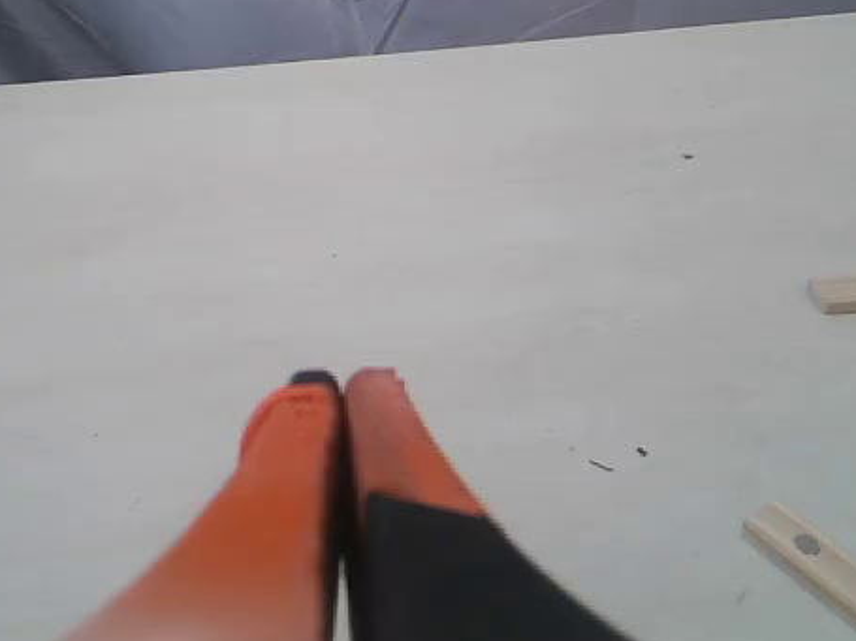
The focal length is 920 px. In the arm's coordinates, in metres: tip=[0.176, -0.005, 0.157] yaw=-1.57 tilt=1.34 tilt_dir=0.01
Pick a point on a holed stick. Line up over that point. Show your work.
Holed stick: pixel (849, 587)
Going straight down, the gripper lands: below the image
Error right in the image ≈ 0.153 m
Error up in the image ≈ 0.091 m
Image right, in the arm's axes = (cos(yaw), sin(yaw)) = (cos(-1.57), sin(-1.57)) = (0.001, -1.000)
Image up, in the arm's axes = (-sin(yaw), cos(yaw)) = (1.000, 0.001)
Move = error right · image right + error up · image up = 0.153 · (0.001, -1.000) + 0.091 · (1.000, 0.001) = (0.091, -0.153) m
Target = tip + move = (0.176, -0.005) + (0.091, -0.153) = (0.267, -0.158) m
Distance to move = √(0.091² + (-0.153)²) = 0.178 m
Lined up to begin with (within 0.02 m)? 0.178 ≥ 0.02, so no
